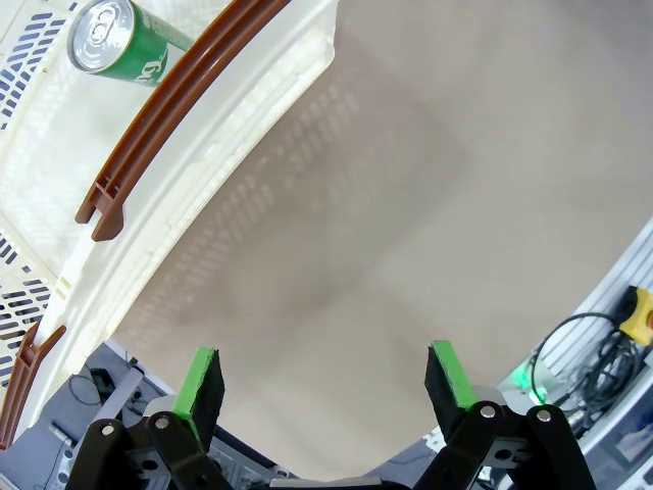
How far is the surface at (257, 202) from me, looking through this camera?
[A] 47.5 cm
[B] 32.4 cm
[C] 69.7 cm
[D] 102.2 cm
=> B
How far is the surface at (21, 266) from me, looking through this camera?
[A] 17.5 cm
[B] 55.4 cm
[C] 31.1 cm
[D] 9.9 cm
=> C
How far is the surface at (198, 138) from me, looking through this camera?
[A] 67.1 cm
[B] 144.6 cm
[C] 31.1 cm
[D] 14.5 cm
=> D
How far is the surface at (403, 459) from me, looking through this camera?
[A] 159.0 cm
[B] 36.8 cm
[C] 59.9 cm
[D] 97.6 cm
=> A
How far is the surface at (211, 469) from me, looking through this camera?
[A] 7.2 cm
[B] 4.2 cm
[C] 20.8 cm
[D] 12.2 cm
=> A
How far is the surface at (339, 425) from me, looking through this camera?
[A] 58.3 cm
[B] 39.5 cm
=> B
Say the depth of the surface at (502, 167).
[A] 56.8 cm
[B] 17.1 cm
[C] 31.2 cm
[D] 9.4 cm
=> C
